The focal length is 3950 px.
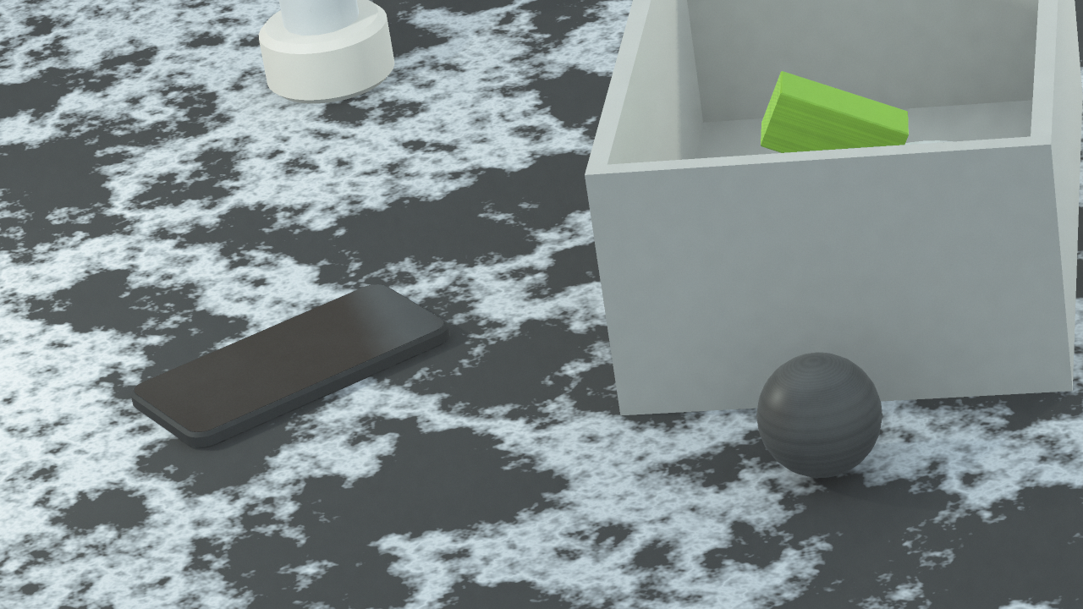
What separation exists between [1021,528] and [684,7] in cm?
43.5

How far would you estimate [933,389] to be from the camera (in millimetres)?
1731

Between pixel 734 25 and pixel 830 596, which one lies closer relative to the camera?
pixel 830 596

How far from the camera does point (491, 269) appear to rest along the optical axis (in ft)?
6.244

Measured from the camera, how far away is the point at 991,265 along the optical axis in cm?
169.8

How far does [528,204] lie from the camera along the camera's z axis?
1960mm

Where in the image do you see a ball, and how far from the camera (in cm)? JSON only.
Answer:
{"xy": [819, 414], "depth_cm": 165.4}

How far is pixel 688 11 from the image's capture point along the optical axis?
198.0 cm

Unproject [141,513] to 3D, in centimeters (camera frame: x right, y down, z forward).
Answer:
(-17.6, 9.2, 174.1)

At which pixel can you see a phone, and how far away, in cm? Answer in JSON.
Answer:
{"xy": [288, 365], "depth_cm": 182.7}

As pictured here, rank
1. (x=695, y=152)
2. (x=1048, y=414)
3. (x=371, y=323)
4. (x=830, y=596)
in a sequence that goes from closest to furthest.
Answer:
1. (x=830, y=596)
2. (x=1048, y=414)
3. (x=371, y=323)
4. (x=695, y=152)

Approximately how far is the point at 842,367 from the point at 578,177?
344mm

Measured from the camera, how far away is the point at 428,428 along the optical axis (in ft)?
5.816

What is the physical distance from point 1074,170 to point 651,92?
204mm

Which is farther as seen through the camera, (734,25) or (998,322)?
(734,25)

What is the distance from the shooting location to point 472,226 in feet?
6.389

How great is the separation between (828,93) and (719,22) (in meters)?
0.236

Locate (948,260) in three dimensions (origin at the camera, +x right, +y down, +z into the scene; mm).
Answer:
(175, -19, 1700)

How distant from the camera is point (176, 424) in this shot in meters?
1.793
